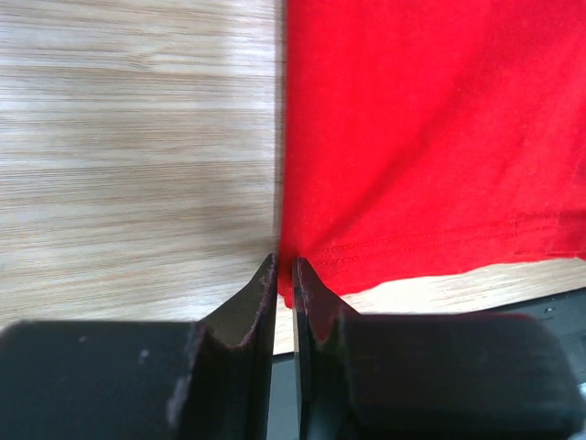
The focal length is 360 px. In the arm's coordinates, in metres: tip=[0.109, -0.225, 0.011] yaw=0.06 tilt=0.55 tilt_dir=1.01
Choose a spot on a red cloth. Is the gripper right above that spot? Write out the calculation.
Red cloth: at (436, 119)
Spot straight below the gripper: (283, 261)
Gap right in the picture ≈ 0.063 m
Gap up in the picture ≈ 0.055 m
Picture right, in the arm's axes = (cos(yaw), sin(yaw)) = (cos(0.06), sin(0.06)) = (0.998, 0.060)
Picture up, in the arm's axes = (-sin(yaw), cos(yaw)) = (-0.060, 0.998)
Move = gap right × picture right + gap up × picture up = 0.063 × (0.998, 0.060) + 0.055 × (-0.060, 0.998) = (0.060, 0.059) m
Goal = tip + move = (0.109, -0.225) + (0.060, 0.059) = (0.169, -0.166) m
Length of the move = √(0.060² + 0.059²) = 0.084 m
Lined up (within 0.02 m)? 0.084 ≥ 0.02, so no
